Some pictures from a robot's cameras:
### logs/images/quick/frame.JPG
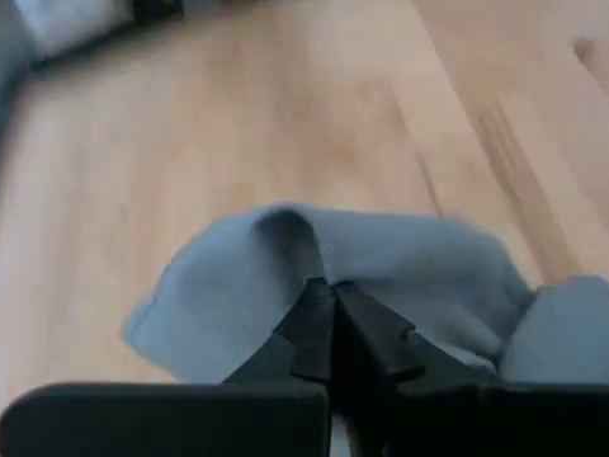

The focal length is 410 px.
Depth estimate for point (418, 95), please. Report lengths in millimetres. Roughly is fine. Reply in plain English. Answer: The picture puts point (418, 95) at a depth of 355 mm.
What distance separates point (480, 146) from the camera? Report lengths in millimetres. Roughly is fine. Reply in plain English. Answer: Point (480, 146) lies at roughly 312 mm from the camera.
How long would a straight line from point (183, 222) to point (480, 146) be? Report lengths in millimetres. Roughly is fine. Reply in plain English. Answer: The estimated distance from point (480, 146) to point (183, 222) is 259 mm.
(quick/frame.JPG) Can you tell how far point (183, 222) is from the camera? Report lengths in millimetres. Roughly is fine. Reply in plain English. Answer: Measured from the camera, point (183, 222) is 377 mm away.
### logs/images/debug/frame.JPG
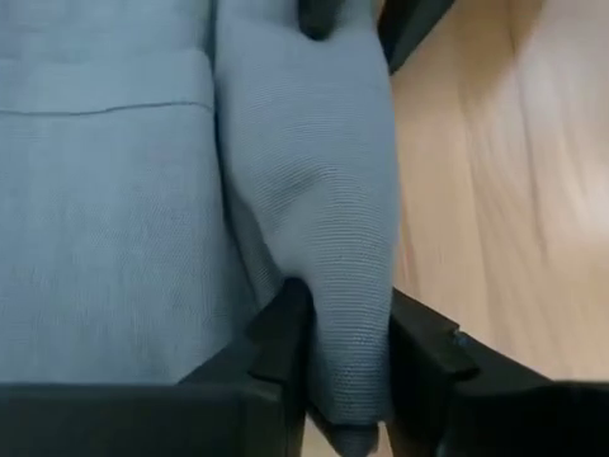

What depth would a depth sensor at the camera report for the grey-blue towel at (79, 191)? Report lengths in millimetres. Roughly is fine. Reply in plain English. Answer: Along the camera's viewing axis, the grey-blue towel at (79, 191) is 106 mm out.
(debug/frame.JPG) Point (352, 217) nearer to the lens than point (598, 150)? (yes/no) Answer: yes
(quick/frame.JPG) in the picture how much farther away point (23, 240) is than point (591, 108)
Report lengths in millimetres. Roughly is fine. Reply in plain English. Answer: The depth gap between point (591, 108) and the farther point (23, 240) is 145 mm.
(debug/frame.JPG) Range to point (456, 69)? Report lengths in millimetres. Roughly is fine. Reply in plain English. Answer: In camera coordinates, point (456, 69) has a depth of 142 mm.
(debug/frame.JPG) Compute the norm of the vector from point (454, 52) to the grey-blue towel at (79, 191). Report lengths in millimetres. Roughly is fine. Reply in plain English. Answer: Taking depth into account, point (454, 52) and the grey-blue towel at (79, 191) are 127 mm apart.
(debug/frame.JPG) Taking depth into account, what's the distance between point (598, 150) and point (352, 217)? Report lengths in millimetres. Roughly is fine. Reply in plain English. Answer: Between point (598, 150) and point (352, 217), the distance is 121 mm.
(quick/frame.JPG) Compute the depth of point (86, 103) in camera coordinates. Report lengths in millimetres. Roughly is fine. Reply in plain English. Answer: The estimated depth of point (86, 103) from the camera is 531 mm.
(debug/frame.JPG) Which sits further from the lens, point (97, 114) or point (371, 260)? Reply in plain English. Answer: Between point (97, 114) and point (371, 260), the one that lies farther from the camera is point (97, 114).
